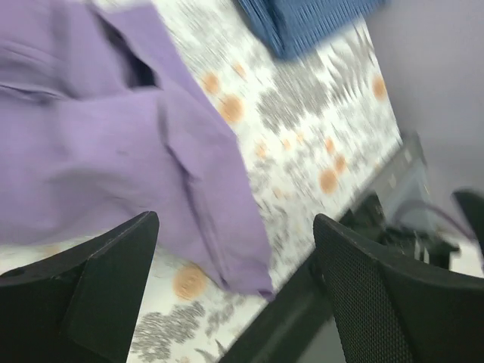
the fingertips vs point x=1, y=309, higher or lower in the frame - higher
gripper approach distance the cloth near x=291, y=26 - 30 centimeters
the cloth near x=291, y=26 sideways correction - right by 7 centimeters
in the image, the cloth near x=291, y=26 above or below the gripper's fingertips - above
